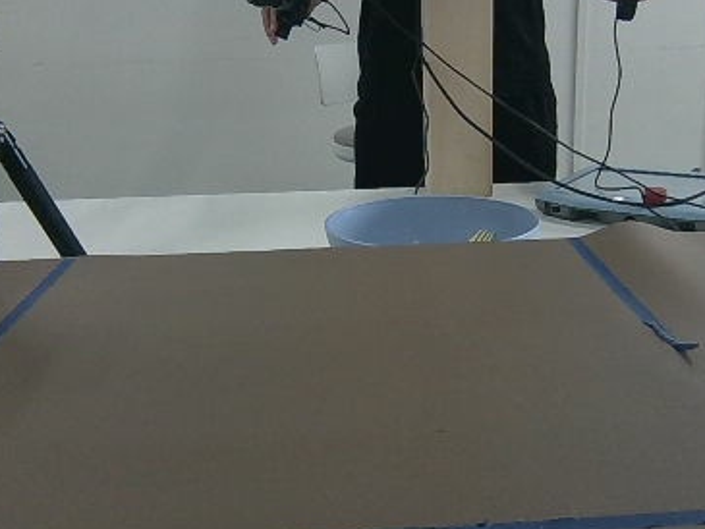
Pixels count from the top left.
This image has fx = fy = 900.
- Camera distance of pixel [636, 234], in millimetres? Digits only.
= 715
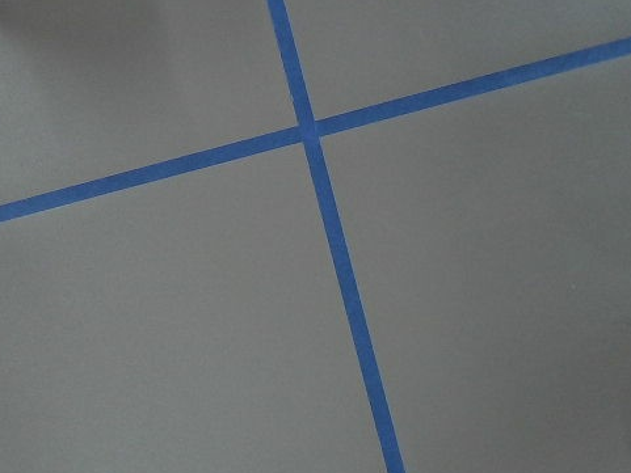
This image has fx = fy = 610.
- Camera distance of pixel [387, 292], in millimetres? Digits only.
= 358
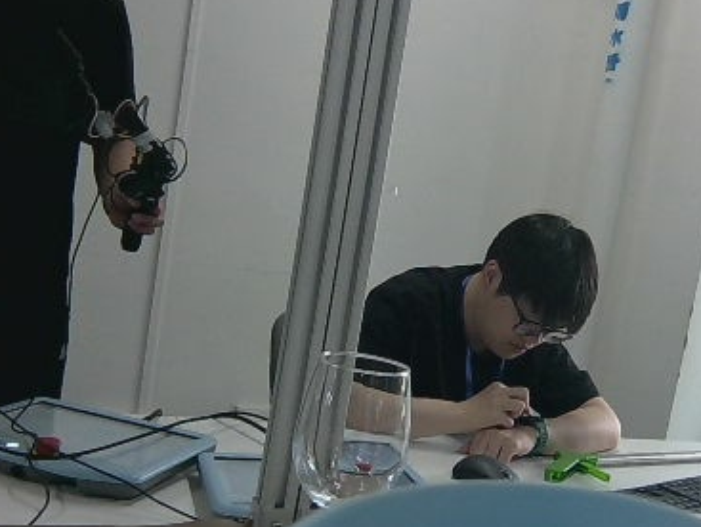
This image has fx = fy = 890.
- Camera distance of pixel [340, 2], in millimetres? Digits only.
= 743
